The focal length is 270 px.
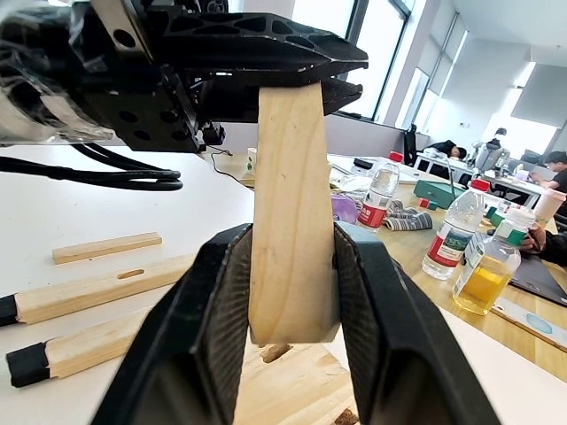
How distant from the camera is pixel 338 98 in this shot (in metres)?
0.144

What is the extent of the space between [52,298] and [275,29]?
0.346m

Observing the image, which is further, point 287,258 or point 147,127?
point 147,127

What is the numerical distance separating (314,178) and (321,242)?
0.082 feet

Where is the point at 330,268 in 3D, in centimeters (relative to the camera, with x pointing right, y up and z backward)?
(1.3, -1.6, -8.8)

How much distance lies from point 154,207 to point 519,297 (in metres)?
0.823

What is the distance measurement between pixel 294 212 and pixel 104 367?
0.282m

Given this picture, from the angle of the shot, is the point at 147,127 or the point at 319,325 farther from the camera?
the point at 147,127

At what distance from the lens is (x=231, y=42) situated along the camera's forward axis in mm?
107

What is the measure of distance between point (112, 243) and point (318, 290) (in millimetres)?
429

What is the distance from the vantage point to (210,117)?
0.130 m

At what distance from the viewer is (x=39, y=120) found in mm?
123

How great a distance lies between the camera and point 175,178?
0.185 m

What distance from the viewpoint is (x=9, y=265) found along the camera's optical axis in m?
0.339

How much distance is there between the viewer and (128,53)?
98 mm

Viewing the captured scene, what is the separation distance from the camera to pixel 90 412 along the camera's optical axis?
0.726 ft

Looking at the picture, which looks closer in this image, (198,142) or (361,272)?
(361,272)

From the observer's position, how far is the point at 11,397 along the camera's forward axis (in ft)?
0.707

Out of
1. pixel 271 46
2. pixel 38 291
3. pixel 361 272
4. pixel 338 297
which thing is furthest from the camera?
pixel 38 291

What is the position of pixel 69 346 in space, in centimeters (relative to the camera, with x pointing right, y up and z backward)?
(-20.4, -11.8, -24.7)

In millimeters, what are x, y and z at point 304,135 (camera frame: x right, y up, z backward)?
(5, 34, -107)

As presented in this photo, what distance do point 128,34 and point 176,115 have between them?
0.096ft

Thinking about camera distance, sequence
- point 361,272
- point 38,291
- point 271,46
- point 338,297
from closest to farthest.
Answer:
point 361,272, point 338,297, point 271,46, point 38,291
